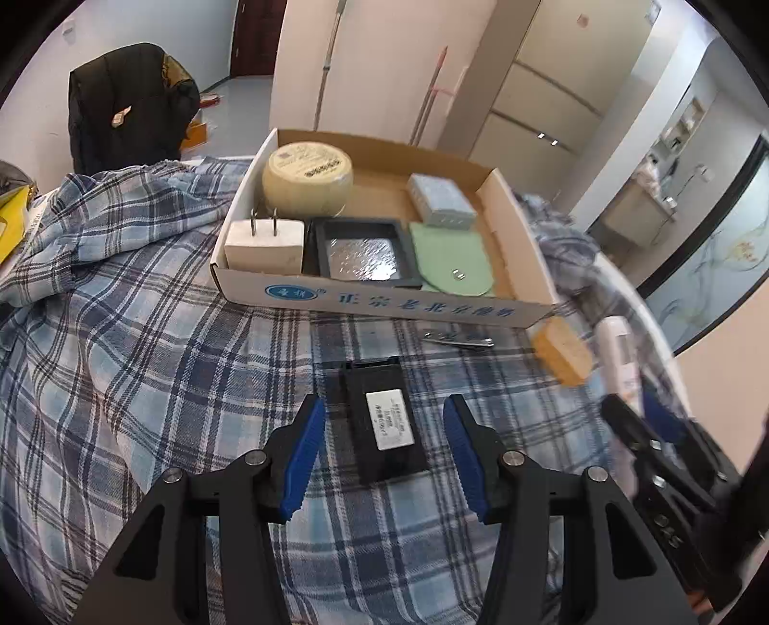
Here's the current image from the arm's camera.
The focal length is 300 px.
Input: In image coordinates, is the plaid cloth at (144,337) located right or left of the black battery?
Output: left
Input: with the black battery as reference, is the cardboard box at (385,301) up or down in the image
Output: up
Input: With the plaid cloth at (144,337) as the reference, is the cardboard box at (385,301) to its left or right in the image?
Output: right
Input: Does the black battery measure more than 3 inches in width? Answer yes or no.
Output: No.
